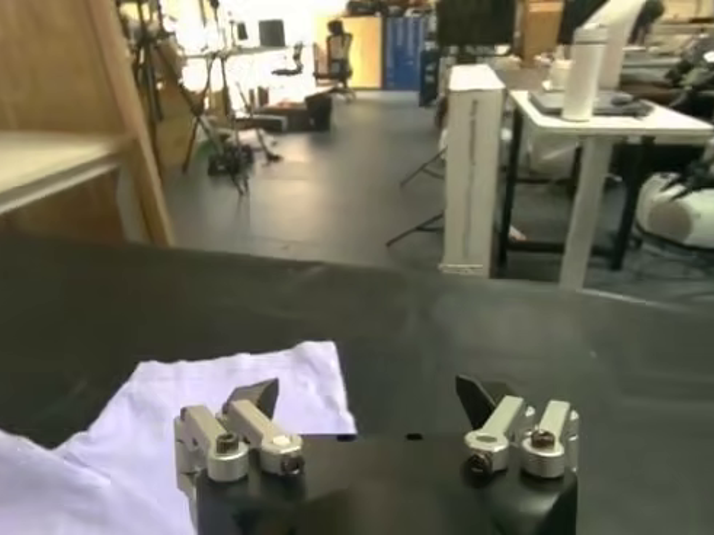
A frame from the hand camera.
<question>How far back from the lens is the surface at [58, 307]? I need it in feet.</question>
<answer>1.4</answer>
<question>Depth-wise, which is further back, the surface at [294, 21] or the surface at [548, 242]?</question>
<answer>surface at [294, 21]</answer>
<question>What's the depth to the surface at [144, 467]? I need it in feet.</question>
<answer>0.9</answer>
